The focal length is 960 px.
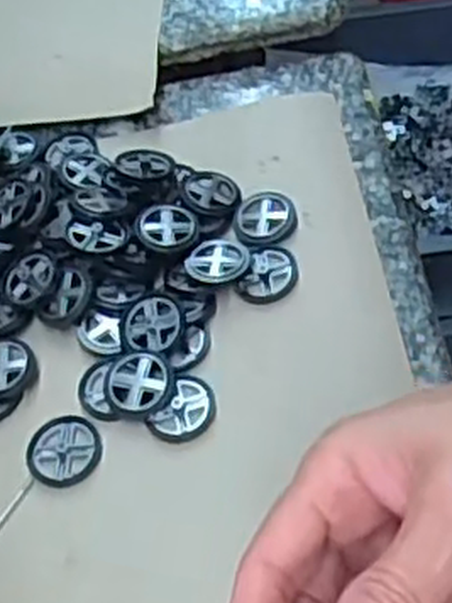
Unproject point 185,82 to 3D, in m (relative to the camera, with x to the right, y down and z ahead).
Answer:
(-0.021, -0.112, 0.485)

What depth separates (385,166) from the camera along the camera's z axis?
42.9 centimetres

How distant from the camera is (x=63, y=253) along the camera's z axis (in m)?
0.411

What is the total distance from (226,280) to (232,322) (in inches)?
0.69

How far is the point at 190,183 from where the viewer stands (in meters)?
0.428

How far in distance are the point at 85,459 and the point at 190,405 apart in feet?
0.144

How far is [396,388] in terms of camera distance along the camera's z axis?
0.366 metres

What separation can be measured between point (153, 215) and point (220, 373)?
7.7cm

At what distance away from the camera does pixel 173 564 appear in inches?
13.38

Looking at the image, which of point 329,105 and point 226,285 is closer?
point 226,285

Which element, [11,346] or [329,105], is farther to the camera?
[329,105]

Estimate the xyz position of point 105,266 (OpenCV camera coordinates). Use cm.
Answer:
(-5.0, -1.5, 40.5)

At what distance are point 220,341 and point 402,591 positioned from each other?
162 mm

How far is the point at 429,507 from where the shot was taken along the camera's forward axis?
24.4cm

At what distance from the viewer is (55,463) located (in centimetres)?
36.8

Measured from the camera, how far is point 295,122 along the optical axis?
0.453 metres

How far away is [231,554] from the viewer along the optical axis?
0.337 meters

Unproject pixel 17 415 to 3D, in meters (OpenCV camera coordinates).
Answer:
(-0.081, 0.044, 0.382)

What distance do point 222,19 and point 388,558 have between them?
31.2 centimetres

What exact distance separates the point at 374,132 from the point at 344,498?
222mm
